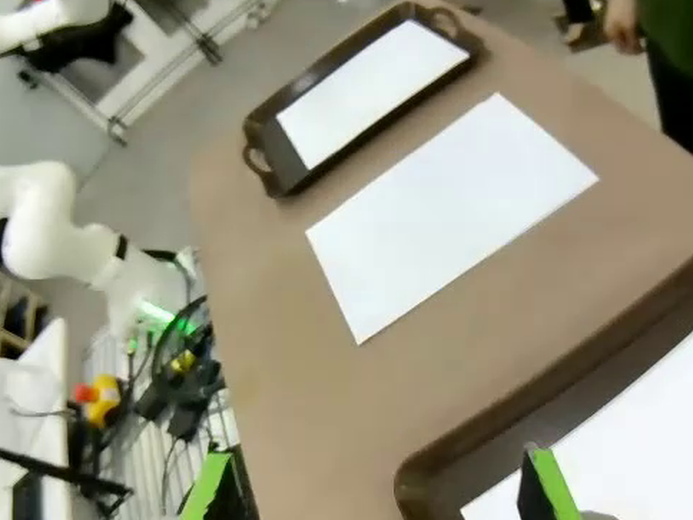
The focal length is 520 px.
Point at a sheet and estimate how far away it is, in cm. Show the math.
Position in the image: (493, 175)
Edges: (330, 285), (548, 135)
Size in pixels = sqrt((548 - 330)^2 + (285 - 135)^2) = 265 px
True size ≈ 31.8 cm
Distance from the camera = focal length * true size / size in pixels = 520 * 31.8 / 265 = 62.4 cm
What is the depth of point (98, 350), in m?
1.11
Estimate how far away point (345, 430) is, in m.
0.52
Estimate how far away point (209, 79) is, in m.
3.76
